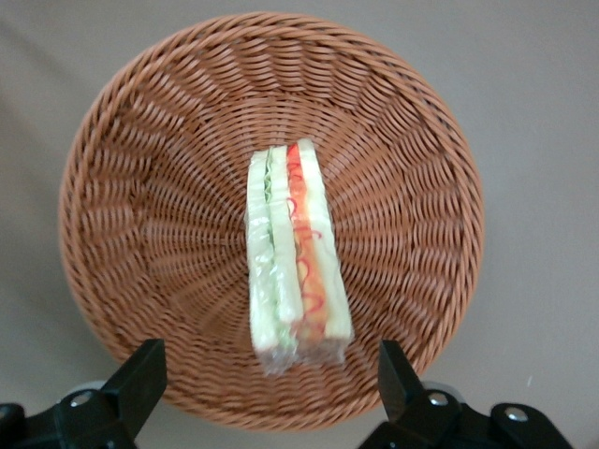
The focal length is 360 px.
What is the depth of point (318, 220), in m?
0.215
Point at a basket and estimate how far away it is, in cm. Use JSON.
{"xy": [234, 86], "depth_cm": 26.2}
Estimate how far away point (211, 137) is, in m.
0.280
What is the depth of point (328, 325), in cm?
18.1
